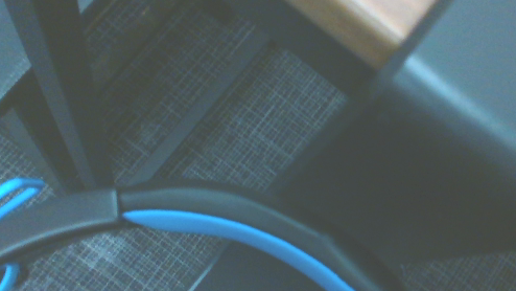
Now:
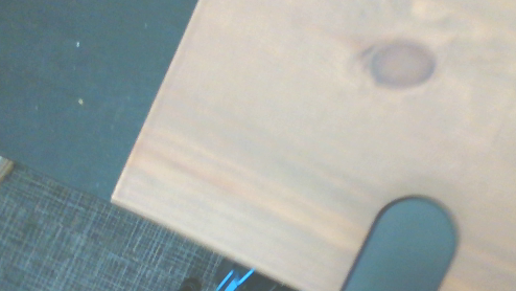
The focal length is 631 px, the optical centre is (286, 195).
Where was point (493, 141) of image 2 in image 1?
out of view
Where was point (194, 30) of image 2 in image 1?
out of view
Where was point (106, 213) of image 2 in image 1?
out of view
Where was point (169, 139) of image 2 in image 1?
out of view
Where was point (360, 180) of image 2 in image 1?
out of view
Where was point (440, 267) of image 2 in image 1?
out of view
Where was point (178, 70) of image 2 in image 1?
out of view
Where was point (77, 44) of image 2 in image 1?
out of view
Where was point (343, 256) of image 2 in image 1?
out of view
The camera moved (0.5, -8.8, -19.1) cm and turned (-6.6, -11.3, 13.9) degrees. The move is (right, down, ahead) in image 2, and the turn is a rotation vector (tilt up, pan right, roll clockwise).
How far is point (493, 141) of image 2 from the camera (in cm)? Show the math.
Match in image 1: out of view, so can't triangulate
Estimated depth ~ 28.1 cm
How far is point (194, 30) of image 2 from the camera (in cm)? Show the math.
Match in image 1: out of view, so can't triangulate
Estimated depth ~ 28.8 cm
